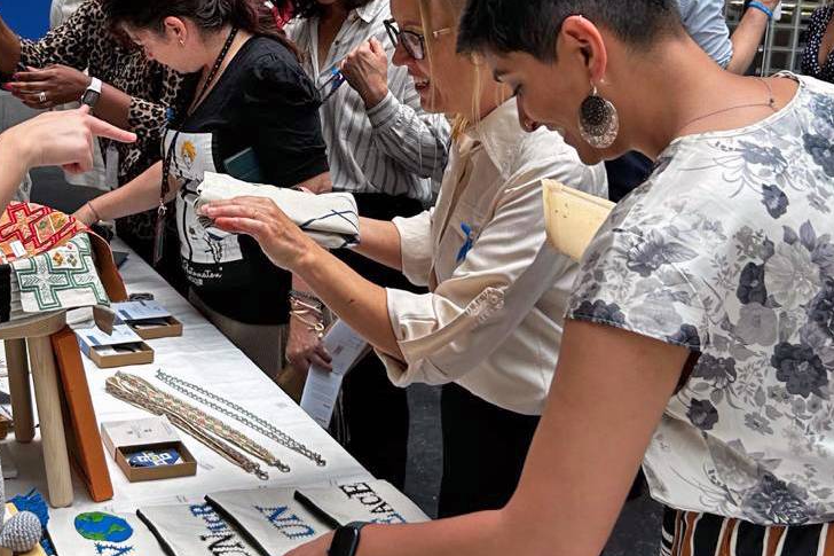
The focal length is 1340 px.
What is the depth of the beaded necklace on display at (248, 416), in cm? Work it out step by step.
Edges: (155, 372), (326, 462)
Real size ≈ 35.0 cm
Size in pixels = √((326 - 155)² + (462 - 372)²) = 193 px
Depth = focal length × real size / size in pixels = 1340 × 35.0 / 193 = 243.0 cm
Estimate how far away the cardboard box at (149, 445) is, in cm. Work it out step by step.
Edges: (102, 425), (195, 474)
Real size ≈ 17.4 cm
Size in pixels = √((195 - 102)² + (474 - 425)²) = 105 px
Depth = focal length × real size / size in pixels = 1340 × 17.4 / 105 = 222.1 cm
